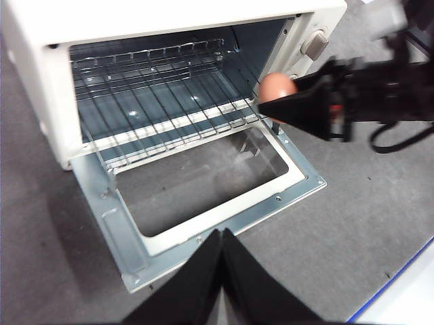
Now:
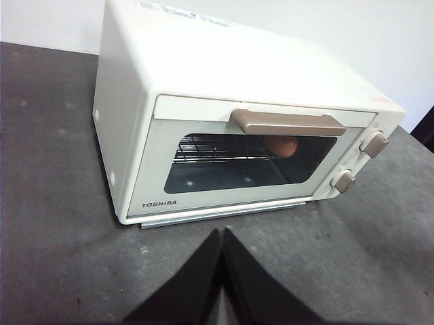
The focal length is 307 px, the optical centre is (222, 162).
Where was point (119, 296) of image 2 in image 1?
[80, 235]
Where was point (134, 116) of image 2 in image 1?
[32, 70]
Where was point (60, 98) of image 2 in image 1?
out of view
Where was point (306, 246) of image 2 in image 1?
[257, 155]
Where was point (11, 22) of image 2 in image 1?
out of view
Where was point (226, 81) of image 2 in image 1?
[126, 10]
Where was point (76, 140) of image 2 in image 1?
[2, 85]
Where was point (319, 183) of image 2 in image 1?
hidden
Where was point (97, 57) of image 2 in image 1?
out of view
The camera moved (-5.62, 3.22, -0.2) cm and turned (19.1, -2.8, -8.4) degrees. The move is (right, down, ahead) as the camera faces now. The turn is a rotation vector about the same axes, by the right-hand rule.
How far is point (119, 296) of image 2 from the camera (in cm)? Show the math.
In image 1: (80, 235)
Lens distortion: small
With the camera's turn undone = (80, 235) rotated by (-19.1, 2.8, 8.4) degrees = (62, 329)
Parallax in x = 62 - 119 = -57 px
Pixels from centre = 62 - 222 = -160 px
Depth = (focal length * move right - pixels from centre * move ahead) / parallax = (307 * (-5.62) - (-160) * (-0.2)) / (-57) = (-1725.34 - 32) / (-57) = -1757.34 / (-57) = 30.8 cm
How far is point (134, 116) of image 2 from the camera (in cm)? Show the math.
In image 1: (32, 70)
Lens distortion: small
With the camera's turn undone = (32, 70) rotated by (-19.1, 2.8, 8.4) degrees = (68, 152)
Parallax in x = 68 - 134 = -66 px
Pixels from centre = 68 - 222 = -154 px
Depth = (focal length * move right - pixels from centre * move ahead) / parallax = (307 * (-5.62) - (-154) * (-0.2)) / (-66) = (-1725.34 - 30.8) / (-66) = -1756.14 / (-66) = 26.6 cm
